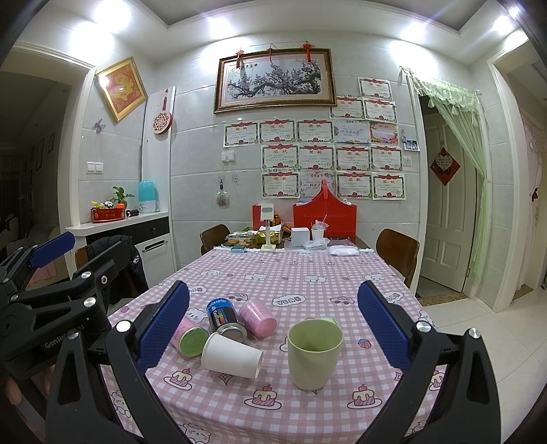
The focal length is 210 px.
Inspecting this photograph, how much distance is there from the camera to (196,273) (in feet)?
2.459

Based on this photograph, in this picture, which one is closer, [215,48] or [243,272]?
[243,272]

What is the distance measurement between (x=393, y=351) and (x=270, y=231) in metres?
1.120

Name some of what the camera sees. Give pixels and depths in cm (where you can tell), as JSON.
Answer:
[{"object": "pale green cup", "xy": [315, 354], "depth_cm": 22.5}, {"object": "pink checked tablecloth", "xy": [308, 273], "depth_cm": 75.7}, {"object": "paper cup", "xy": [232, 355], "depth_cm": 27.6}, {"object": "red bag", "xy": [329, 219]}]

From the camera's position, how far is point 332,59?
131.6 centimetres

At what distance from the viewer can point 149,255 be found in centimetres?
144.8

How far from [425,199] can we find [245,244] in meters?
1.417

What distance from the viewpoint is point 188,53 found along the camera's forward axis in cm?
150.1

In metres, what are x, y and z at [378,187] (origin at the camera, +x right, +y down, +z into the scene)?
(0.790, -0.266, 1.416)

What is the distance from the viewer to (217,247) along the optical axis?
43.90 inches

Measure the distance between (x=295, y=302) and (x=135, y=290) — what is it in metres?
1.086

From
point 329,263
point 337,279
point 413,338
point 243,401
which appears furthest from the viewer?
point 329,263

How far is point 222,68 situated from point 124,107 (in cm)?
94.3

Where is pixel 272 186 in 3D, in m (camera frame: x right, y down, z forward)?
(0.003, -0.273, 1.551)

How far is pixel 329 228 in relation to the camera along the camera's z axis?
1.319 metres

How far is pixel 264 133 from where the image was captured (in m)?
1.505

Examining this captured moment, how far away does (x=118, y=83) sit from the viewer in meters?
1.157

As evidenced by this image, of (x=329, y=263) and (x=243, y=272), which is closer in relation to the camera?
(x=243, y=272)
